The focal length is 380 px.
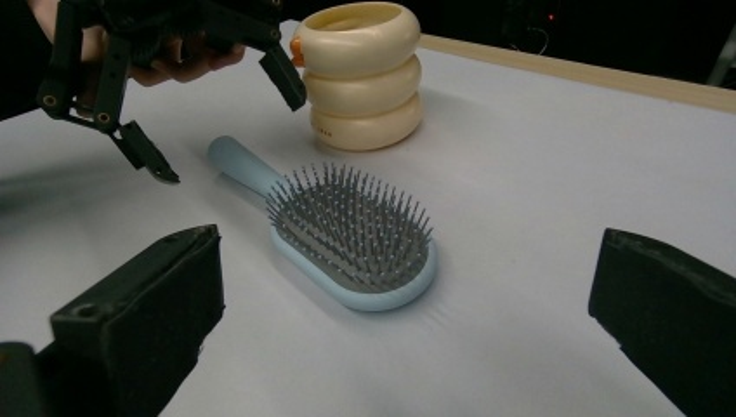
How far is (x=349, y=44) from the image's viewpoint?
0.263 m

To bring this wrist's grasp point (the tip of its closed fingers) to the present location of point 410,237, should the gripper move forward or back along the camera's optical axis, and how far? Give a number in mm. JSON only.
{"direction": "forward", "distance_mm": 98}

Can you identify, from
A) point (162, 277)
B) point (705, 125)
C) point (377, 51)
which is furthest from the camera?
point (705, 125)

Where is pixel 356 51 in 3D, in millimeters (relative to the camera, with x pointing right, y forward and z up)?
(-8, 265, 111)

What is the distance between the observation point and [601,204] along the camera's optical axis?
0.246 meters

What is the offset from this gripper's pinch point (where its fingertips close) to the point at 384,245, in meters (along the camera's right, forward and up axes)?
(0.000, 0.091, -0.014)

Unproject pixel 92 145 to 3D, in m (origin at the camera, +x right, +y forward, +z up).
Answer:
(-0.298, 0.406, 0.069)

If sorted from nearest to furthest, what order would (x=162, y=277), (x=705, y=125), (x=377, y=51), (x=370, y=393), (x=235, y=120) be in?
(x=162, y=277), (x=370, y=393), (x=377, y=51), (x=705, y=125), (x=235, y=120)

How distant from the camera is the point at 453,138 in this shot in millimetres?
327

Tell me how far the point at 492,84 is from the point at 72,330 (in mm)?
412

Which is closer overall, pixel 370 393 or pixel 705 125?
pixel 370 393

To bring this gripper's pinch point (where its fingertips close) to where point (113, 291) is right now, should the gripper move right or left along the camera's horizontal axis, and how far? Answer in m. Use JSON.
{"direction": "left", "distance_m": 0.048}

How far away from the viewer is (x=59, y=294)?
0.808 ft

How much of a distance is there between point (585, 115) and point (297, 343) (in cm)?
30.3

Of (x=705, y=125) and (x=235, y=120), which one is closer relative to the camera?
(x=705, y=125)

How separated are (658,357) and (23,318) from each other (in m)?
0.319

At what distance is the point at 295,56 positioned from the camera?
0.942 feet

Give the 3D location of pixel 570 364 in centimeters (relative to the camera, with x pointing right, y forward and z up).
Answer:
(9.3, 17.2, -7.1)

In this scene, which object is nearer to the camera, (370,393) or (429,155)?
(370,393)

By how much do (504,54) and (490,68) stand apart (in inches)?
4.07

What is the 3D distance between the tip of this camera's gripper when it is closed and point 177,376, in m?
0.066

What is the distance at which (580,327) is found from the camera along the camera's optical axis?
0.185m

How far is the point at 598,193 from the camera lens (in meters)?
0.254

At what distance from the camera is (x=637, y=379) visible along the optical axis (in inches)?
6.43

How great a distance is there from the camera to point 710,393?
0.216 feet

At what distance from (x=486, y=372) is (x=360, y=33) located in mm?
225

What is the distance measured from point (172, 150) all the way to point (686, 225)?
419mm
